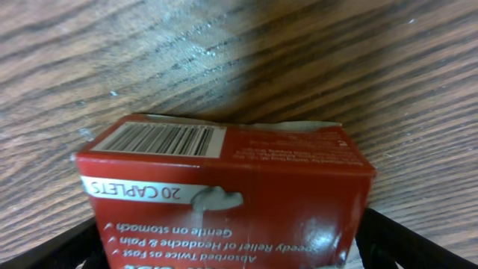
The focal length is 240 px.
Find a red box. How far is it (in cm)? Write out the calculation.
Position in the image: (218, 196)
Edges: (87, 191), (368, 191)
Span in the image = 368 - 87 = 281 px
Actual span: about 7.0 cm
Distance = focal length * actual span / span in the image = 240 * 7.0 / 281 = 6.0 cm
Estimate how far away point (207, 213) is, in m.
0.06
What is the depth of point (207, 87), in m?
0.08
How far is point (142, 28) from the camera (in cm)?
7.0
